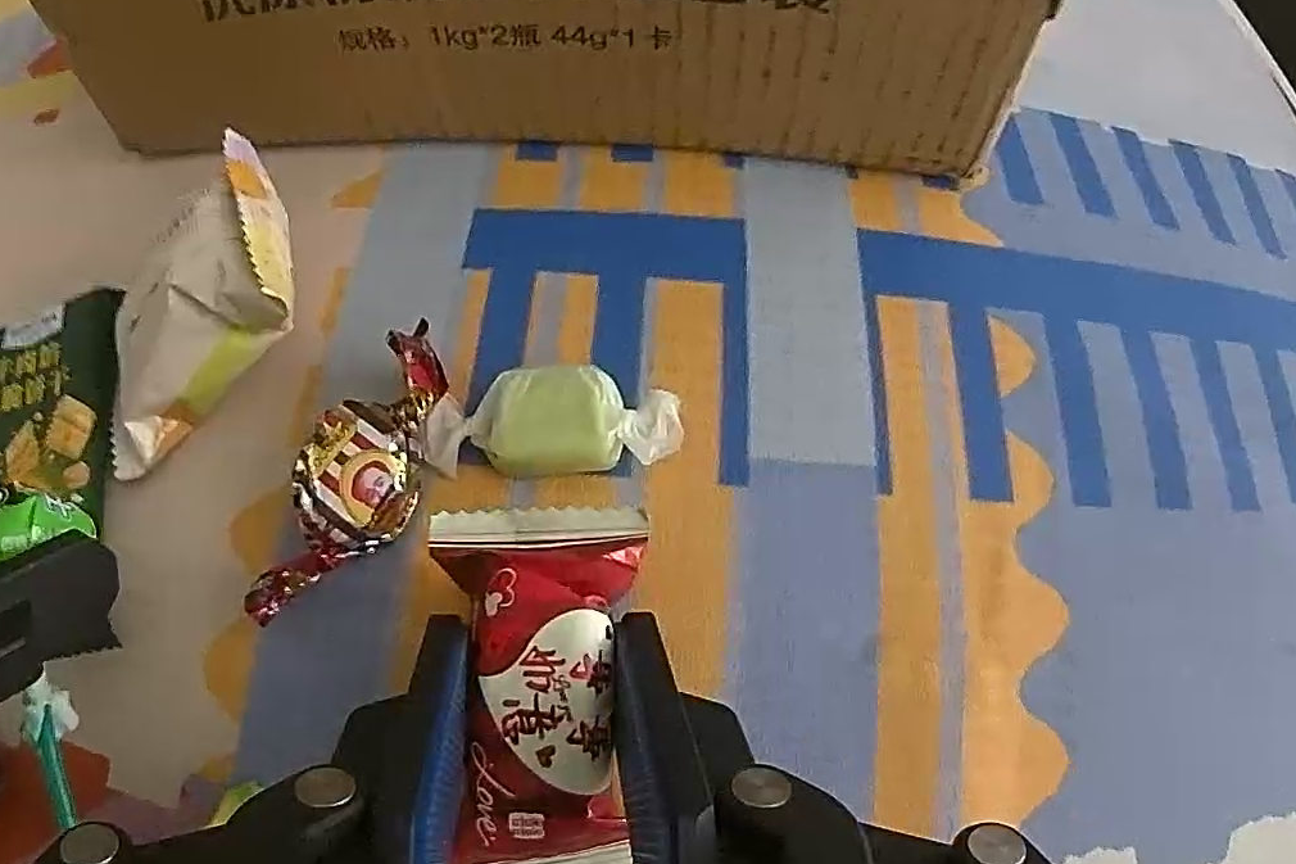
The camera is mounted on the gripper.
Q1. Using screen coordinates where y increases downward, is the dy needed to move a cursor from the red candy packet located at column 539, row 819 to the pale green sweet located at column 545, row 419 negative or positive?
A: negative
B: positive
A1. A: negative

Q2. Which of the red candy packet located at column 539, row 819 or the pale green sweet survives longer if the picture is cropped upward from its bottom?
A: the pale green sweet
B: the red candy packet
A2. A: the pale green sweet

